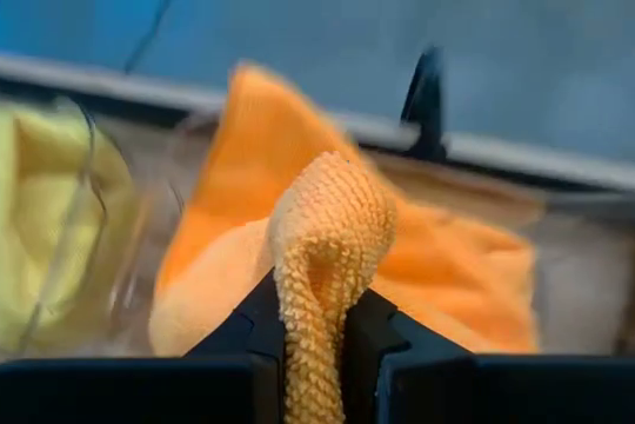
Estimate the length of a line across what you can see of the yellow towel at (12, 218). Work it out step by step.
Real size ≈ 15.1 cm
Edge pixels: (12, 105), (12, 348)
Size in the image = 348 - 105 = 243 px
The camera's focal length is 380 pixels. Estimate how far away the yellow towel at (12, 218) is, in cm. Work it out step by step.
Depth = focal length · real size / size in the image = 380 · 15.1 / 243 = 23.6 cm
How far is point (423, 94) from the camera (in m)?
0.270
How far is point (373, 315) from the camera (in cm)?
7.2
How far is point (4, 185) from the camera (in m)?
0.228
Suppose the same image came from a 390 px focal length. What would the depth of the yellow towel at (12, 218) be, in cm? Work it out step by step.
Depth = focal length · real size / size in the image = 390 · 15.1 / 243 = 24.2 cm
